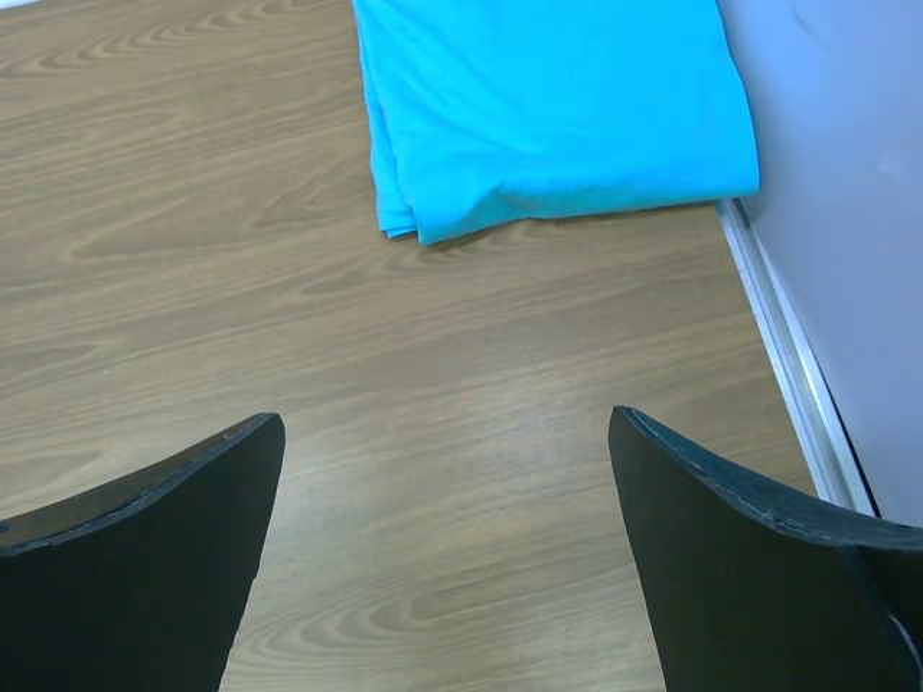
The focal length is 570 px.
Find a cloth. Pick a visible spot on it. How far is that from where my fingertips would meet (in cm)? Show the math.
Where the fingertips would meet: pixel (444, 424), depth ≈ 14.9 cm
Cloth: pixel (540, 108), depth ≈ 38.7 cm
Forward = object depth − fingertip depth = 38.7 − 14.9 = 23.8 cm
Right of the fingertips ≈ 5.7 cm
Down from the fingertips ≈ -18.4 cm
Straight-line distance = √(forward² + right² + down²) = √(23.8² + 5.7² + (-18.4)²) = 30.6 cm
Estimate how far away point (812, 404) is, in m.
0.346
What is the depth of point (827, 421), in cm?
34.1
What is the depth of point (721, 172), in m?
0.361
